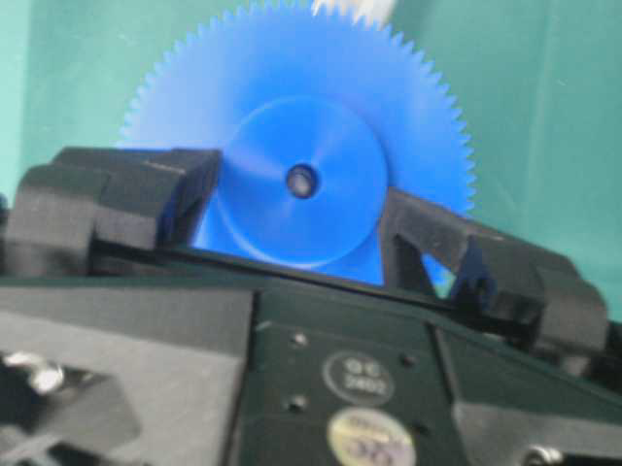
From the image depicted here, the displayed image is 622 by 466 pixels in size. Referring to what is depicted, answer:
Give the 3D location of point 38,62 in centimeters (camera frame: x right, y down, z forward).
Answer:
(-12.2, -8.1, 28.6)

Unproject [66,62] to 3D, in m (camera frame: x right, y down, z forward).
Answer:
(-0.109, -0.082, 0.286)

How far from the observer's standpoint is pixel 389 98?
7.08 inches

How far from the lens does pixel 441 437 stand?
7.9 centimetres

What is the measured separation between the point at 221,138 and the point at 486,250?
0.083m

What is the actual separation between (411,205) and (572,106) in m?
0.180

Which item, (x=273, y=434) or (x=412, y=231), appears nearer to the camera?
(x=273, y=434)

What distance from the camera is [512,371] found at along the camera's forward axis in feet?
0.322

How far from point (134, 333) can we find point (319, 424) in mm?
30

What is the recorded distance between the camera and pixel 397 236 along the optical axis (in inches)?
6.87

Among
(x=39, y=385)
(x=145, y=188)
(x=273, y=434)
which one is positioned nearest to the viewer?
(x=273, y=434)

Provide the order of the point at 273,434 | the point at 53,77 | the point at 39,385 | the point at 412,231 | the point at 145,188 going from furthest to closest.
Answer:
the point at 53,77
the point at 412,231
the point at 145,188
the point at 39,385
the point at 273,434

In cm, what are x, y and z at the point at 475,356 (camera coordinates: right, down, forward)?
(2.6, 1.8, 9.9)

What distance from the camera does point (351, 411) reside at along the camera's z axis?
3.14 inches

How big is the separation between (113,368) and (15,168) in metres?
0.235

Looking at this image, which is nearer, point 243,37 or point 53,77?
point 243,37

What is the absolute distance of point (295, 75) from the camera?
0.582ft

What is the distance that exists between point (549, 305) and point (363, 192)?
7.0cm

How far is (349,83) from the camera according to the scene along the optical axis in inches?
7.03

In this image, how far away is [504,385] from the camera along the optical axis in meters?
0.094

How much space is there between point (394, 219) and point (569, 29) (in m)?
0.185

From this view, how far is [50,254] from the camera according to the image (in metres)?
0.114

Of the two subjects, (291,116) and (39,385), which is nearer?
(39,385)
